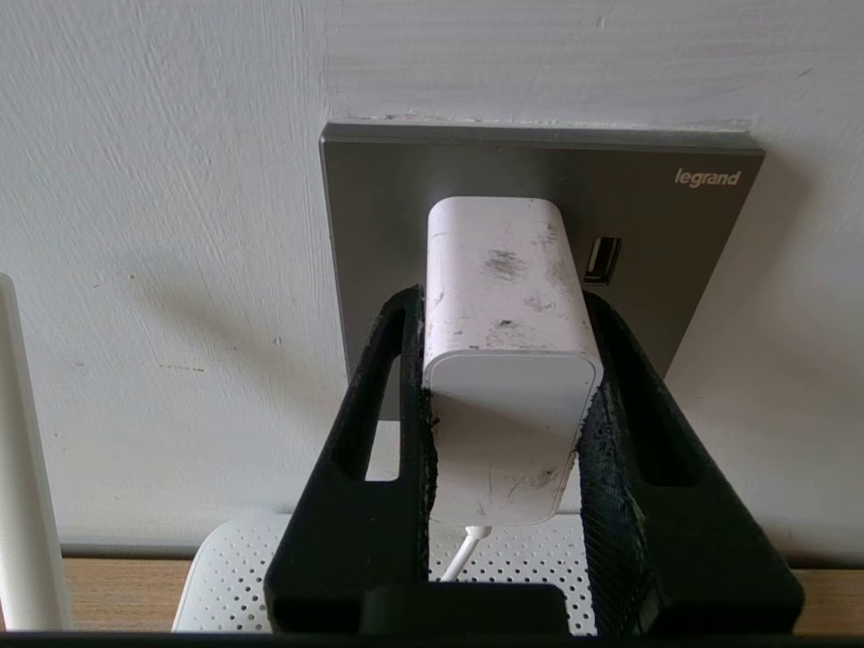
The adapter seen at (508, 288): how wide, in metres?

0.029 m

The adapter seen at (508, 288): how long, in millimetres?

71 mm

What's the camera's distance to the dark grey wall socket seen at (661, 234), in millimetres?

127 mm

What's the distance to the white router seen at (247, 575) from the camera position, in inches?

8.0 in

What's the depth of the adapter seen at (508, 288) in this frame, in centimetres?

10.3 cm

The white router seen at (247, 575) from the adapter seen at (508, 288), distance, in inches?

6.2 in

